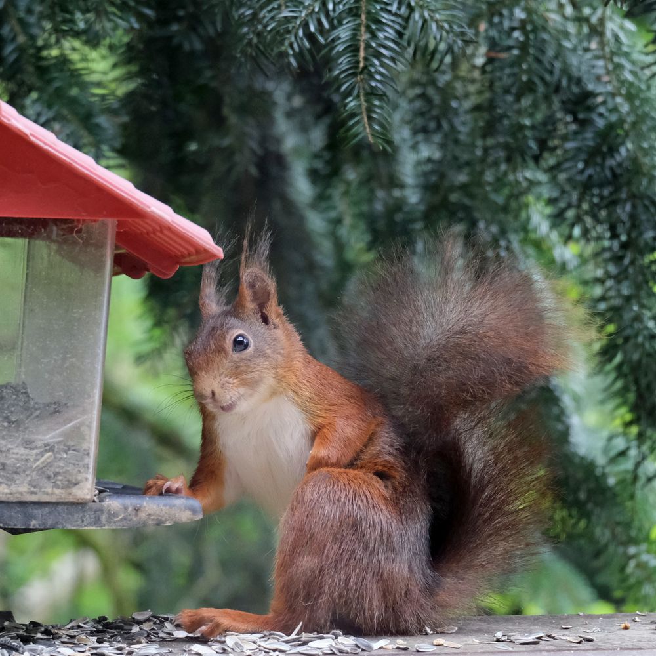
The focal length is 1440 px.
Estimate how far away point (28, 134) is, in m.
0.509
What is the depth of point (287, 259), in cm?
76.1
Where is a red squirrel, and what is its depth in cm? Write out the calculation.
Pixel: (378, 439)
Endpoints: (250, 629), (492, 258)
Size in pixels = √((492 − 250)² + (629 − 258)²) = 443 px
True size ≈ 20.0 cm
Distance from the camera = focal length × true size ÷ size in pixels = 1440 × 20.0 ÷ 443 = 65.0 cm
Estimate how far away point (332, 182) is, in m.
0.756
